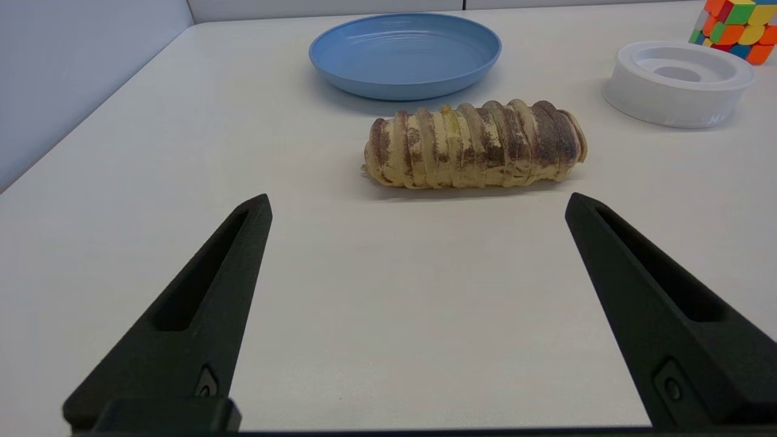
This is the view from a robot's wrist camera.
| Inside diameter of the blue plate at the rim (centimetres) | 18.4 cm |
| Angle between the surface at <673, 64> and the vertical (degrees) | 68 degrees |
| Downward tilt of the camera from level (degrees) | 42 degrees |
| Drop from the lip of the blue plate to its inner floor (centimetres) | 2.4 cm |
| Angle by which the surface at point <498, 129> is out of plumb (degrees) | 74 degrees |
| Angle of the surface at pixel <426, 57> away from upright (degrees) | 87 degrees |
